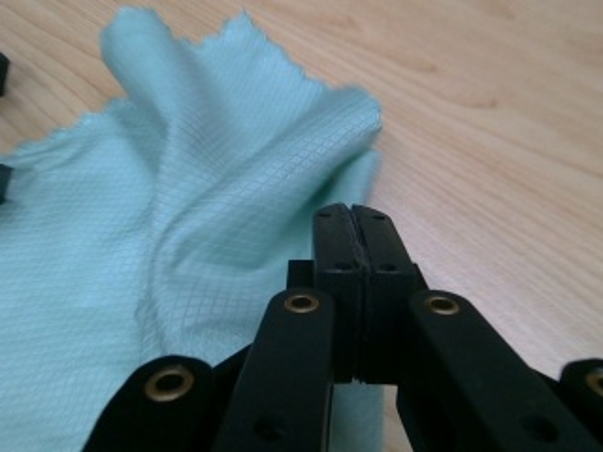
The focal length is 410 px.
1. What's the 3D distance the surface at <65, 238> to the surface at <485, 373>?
About 16.1 cm.
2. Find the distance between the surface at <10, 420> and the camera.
Approximately 13.7 cm.
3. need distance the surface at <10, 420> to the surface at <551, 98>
Roughly 25.2 cm.
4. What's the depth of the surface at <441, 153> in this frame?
Around 17.6 cm.
